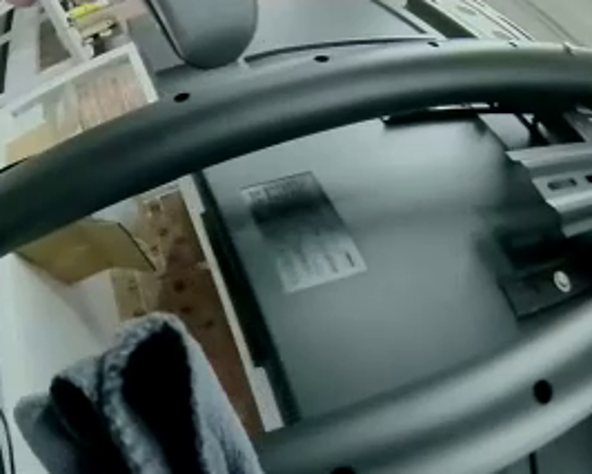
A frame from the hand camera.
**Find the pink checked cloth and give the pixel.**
This image doesn't seem to have a pink checked cloth in it.

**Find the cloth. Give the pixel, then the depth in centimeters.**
(141, 461), 5.9 centimetres

